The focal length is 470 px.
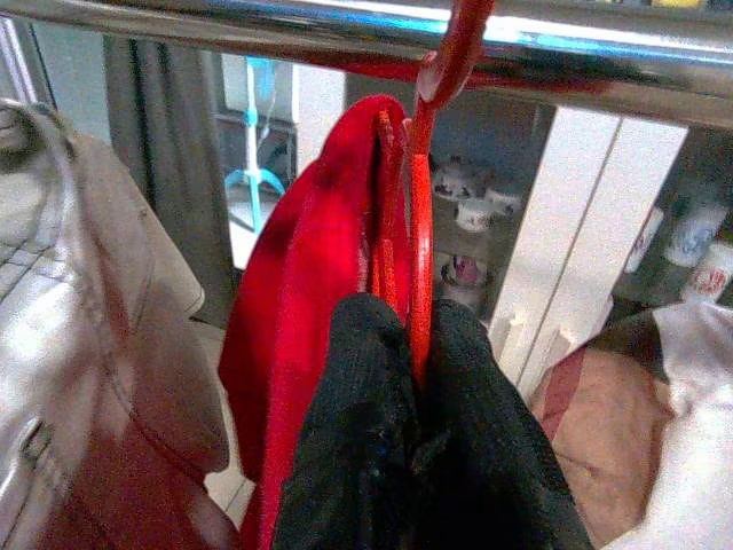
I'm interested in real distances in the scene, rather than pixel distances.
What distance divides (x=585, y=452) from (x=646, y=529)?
1.63 inches

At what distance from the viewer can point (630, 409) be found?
9.11 inches

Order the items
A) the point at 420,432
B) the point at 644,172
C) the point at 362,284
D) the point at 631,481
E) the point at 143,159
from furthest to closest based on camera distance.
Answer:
the point at 143,159 > the point at 644,172 > the point at 631,481 > the point at 362,284 > the point at 420,432

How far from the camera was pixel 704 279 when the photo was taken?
614mm

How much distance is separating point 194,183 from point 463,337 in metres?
1.009

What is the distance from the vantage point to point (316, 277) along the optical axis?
0.146m

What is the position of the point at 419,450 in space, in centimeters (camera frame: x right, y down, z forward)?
(0.7, 2.5, 6.3)

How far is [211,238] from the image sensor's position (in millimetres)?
1087

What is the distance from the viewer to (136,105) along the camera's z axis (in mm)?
877

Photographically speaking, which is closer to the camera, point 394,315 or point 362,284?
point 394,315

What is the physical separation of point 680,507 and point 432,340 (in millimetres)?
198

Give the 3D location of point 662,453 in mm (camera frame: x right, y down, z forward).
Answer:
(135, 84, 211)

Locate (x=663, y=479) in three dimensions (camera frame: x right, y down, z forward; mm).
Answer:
(133, 94, 208)

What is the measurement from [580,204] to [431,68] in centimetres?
48.9

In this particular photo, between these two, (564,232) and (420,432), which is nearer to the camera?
(420,432)

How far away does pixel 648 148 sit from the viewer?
459 millimetres

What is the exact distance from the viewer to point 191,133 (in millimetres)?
936

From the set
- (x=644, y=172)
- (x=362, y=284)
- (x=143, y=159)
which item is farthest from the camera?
(x=143, y=159)

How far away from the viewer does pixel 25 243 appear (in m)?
0.210

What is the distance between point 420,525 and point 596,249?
54.1 centimetres

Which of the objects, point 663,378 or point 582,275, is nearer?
point 663,378

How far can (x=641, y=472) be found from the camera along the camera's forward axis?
0.218 m
